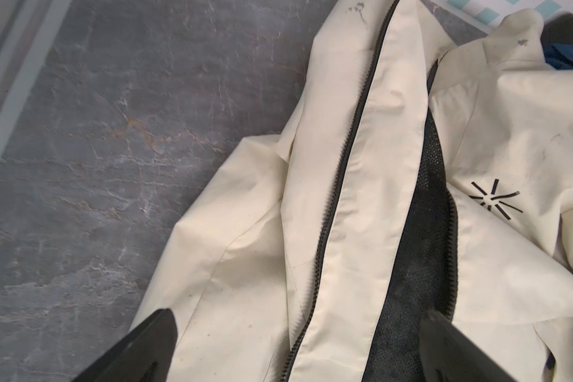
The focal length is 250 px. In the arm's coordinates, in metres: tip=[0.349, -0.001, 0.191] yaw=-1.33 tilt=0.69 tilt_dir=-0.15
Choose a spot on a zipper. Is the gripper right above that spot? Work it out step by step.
Zipper: pixel (328, 221)
Going straight down, the gripper lands at: (246, 266)
Offset right in the picture ≈ 0.068 m
Offset up in the picture ≈ 0.039 m
Picture right, in the arm's axes = (cos(yaw), sin(yaw)) = (cos(-1.33), sin(-1.33)) = (0.238, -0.971)
Picture up, in the arm's axes = (-sin(yaw), cos(yaw)) = (0.971, 0.238)
Move = offset right · picture right + offset up · picture up = 0.068 · (0.238, -0.971) + 0.039 · (0.971, 0.238) = (0.054, -0.057) m
Target = tip + move = (0.349, -0.001) + (0.054, -0.057) = (0.403, -0.058) m
Distance to move = √(0.054² + (-0.057)²) = 0.079 m
Lined up (within 0.02 m)? 0.079 ≥ 0.02, so no
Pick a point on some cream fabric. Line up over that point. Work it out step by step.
Cream fabric: pixel (544, 133)
Going straight down, the gripper lands at: (246, 266)
Offset right in the picture ≈ 0.259 m
Offset up in the picture ≈ 0.114 m
Picture right, in the arm's axes = (cos(yaw), sin(yaw)) = (cos(-1.33), sin(-1.33)) = (0.238, -0.971)
Picture up, in the arm's axes = (-sin(yaw), cos(yaw)) = (0.971, 0.238)
Move = offset right · picture right + offset up · picture up = 0.259 · (0.238, -0.971) + 0.114 · (0.971, 0.238) = (0.172, -0.224) m
Target = tip + move = (0.349, -0.001) + (0.172, -0.224) = (0.521, -0.225) m
Distance to move = √(0.172² + (-0.224)²) = 0.282 m
Lined up already (within 0.02 m)? 0.282 ≥ 0.02, so no
